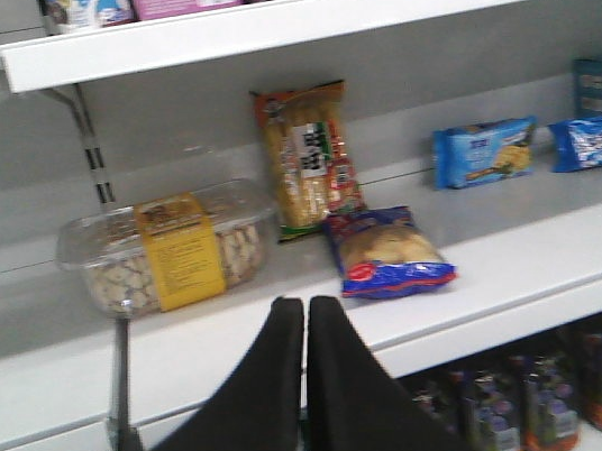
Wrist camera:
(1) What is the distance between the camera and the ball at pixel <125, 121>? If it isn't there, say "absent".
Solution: absent
(2) I'm checking: the blue snack bag at pixel <389, 254> further than 0.3 meters from the camera? Write 1 for yes and 0 for no. If it isn't there, say "absent".
Solution: 1
